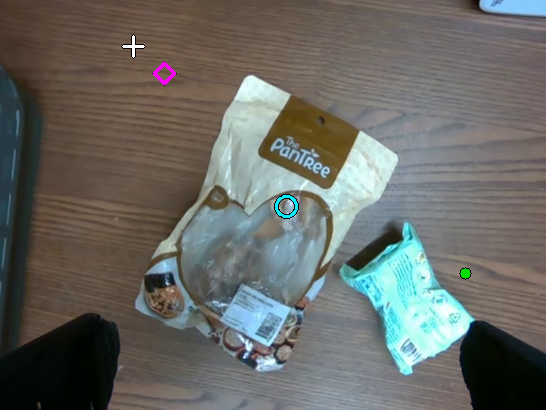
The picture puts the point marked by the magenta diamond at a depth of 34.5 centimetres.
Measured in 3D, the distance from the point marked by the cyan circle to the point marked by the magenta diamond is 17.0 centimetres.
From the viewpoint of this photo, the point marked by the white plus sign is 34.6 centimetres away.
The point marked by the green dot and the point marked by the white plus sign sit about 37.1 centimetres from each other.
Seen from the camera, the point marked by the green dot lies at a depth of 33.0 centimetres.
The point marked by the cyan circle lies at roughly 30.9 centimetres from the camera.
